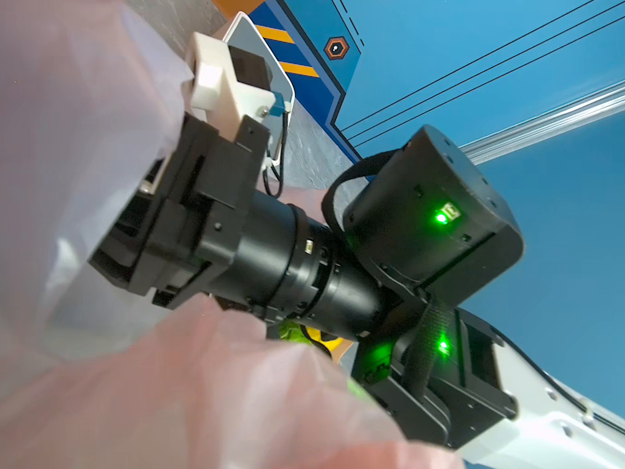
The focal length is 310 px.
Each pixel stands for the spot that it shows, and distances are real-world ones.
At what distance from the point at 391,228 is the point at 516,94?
0.777 meters

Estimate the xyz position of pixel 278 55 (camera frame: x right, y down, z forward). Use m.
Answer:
(-0.061, -0.311, 0.584)

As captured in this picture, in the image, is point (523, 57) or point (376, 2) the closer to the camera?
point (376, 2)

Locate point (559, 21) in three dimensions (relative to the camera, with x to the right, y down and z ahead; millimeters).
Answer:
(461, -371, 566)

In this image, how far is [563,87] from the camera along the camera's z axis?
698 millimetres

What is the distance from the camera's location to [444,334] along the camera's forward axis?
15.6cm

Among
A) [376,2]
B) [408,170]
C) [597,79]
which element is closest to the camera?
[408,170]

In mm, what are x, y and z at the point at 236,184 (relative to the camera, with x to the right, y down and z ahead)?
(-29, -18, 122)

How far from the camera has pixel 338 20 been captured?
0.538 meters

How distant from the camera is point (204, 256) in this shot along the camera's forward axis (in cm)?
10.5

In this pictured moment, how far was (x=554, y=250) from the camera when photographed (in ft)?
2.258

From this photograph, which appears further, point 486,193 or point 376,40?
point 376,40

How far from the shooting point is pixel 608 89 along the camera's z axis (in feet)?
2.293

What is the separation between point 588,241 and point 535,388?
0.695 meters

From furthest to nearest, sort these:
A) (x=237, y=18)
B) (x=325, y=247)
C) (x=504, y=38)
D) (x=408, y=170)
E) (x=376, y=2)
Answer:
(x=504, y=38)
(x=376, y=2)
(x=237, y=18)
(x=325, y=247)
(x=408, y=170)

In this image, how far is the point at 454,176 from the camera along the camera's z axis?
0.123 m

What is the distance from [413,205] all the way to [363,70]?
580 millimetres

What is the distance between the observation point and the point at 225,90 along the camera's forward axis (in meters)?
0.183

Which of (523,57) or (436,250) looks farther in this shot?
(523,57)

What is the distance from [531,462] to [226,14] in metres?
0.627

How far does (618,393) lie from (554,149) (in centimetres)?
51.9

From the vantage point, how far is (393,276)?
0.151 metres

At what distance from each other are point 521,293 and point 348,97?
578 millimetres
